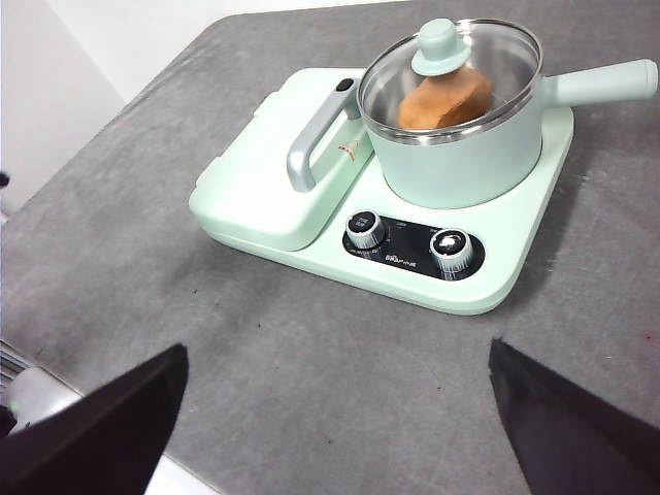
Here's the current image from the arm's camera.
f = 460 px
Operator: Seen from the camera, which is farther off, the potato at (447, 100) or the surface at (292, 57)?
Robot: The surface at (292, 57)
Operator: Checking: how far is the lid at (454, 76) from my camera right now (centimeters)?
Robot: 39.7cm
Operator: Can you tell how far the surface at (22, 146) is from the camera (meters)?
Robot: 1.394m
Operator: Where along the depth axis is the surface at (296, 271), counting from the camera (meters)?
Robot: 0.516m
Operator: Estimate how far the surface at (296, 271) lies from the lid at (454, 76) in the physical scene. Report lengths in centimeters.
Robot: 25.5cm
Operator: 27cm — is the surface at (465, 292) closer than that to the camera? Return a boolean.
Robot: False
